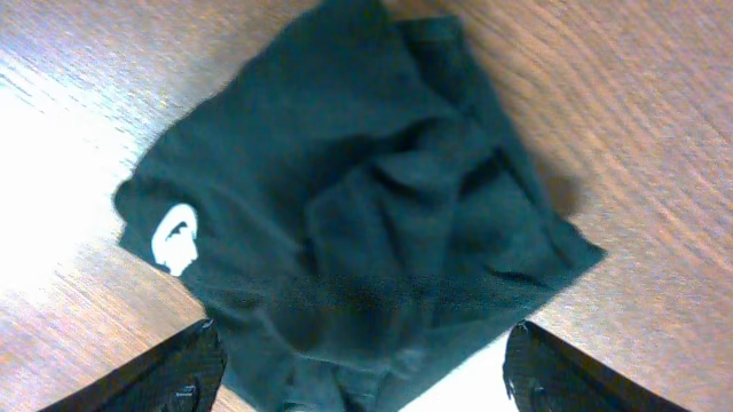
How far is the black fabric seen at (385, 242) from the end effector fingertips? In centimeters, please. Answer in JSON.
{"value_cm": 5.3}
